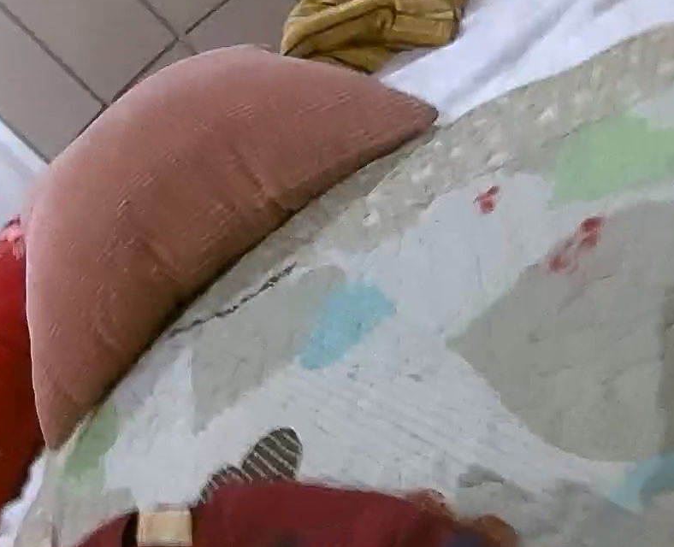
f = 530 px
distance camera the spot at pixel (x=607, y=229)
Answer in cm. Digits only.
21.0
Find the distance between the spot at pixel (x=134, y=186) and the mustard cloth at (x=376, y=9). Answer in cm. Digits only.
36.6
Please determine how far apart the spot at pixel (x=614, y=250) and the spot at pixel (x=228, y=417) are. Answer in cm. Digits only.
22.2
